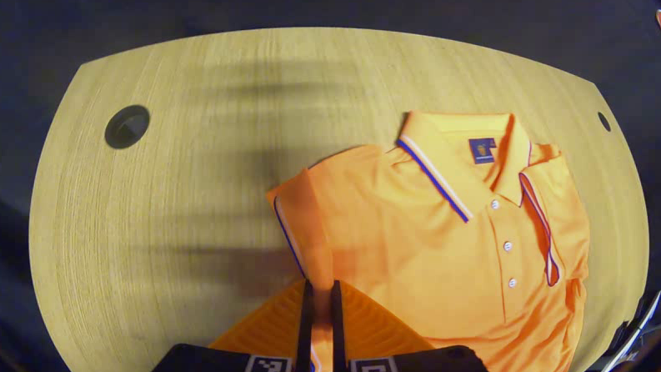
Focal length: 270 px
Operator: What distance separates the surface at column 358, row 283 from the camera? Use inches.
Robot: Somewhere near 7.6 inches.
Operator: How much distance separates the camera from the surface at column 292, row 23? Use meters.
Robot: 0.289 meters or so.
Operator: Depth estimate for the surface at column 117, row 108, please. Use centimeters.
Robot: Estimated at 21.9 centimeters.
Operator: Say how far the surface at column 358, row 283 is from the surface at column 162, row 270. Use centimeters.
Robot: They're about 15.9 centimeters apart.
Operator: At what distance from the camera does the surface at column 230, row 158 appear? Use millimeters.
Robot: Estimated at 219 millimeters.
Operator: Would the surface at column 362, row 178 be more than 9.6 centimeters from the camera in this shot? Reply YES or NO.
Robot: YES
